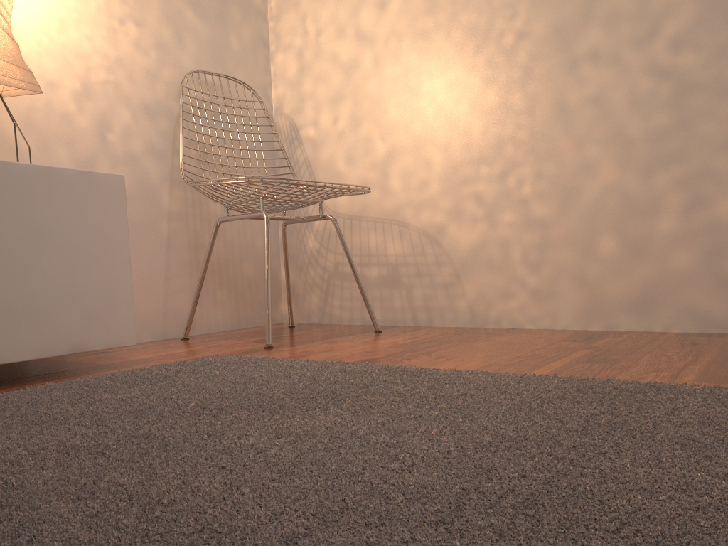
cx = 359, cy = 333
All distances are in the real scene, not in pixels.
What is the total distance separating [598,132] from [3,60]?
1537mm

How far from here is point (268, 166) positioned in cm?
247

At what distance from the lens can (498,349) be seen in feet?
5.06

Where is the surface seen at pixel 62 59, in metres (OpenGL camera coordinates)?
(-0.84, 0.77, -1.77)

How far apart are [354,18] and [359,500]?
7.02 feet

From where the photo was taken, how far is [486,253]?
2.05m

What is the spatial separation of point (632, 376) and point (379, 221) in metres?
1.31

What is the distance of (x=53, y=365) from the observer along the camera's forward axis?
1.54 meters

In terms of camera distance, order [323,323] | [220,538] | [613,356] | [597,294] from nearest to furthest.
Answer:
[220,538]
[613,356]
[597,294]
[323,323]

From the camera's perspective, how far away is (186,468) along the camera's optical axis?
601 millimetres

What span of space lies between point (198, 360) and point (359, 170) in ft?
3.88

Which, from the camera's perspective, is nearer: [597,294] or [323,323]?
[597,294]

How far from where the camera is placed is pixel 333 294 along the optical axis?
7.93 feet

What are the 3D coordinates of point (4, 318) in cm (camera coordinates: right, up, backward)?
(-69, 3, -121)

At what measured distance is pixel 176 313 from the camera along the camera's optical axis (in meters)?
2.12

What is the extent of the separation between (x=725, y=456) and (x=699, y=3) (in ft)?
5.06

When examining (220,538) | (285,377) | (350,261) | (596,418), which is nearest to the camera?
(220,538)

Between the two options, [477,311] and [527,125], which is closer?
[527,125]

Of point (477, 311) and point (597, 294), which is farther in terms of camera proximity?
point (477, 311)

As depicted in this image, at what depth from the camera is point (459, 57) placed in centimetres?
203

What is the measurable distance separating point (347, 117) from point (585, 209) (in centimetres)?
94

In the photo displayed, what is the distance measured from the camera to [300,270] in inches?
98.3

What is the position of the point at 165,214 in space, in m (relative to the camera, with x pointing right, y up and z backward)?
(-0.64, 0.40, -2.07)
